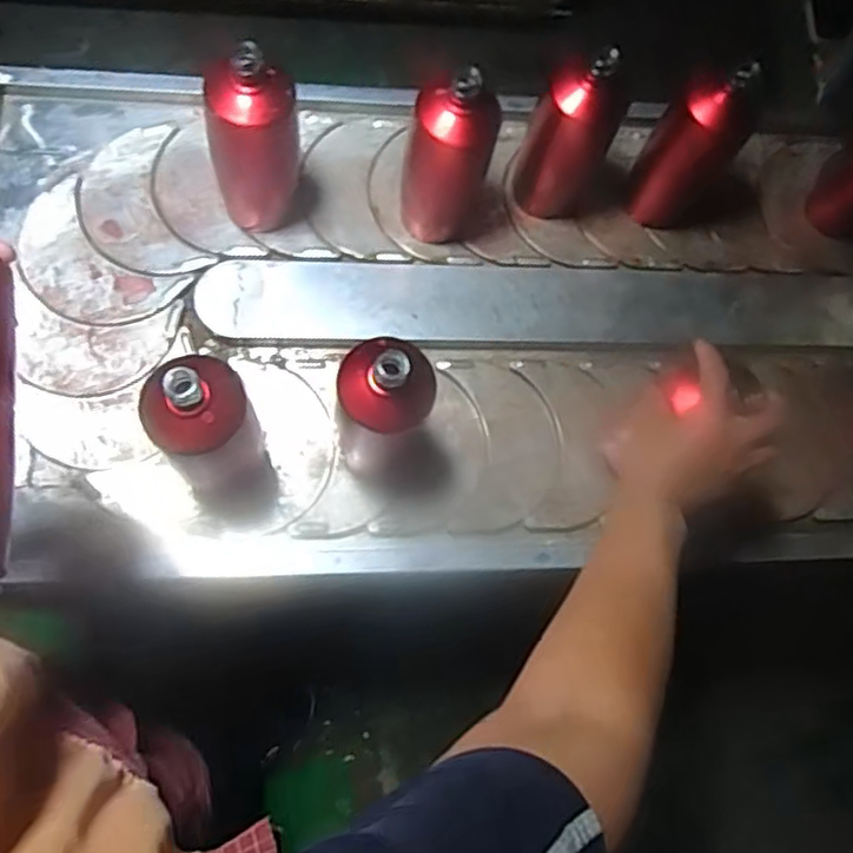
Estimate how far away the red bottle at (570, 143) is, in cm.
79.0
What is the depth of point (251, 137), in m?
0.694
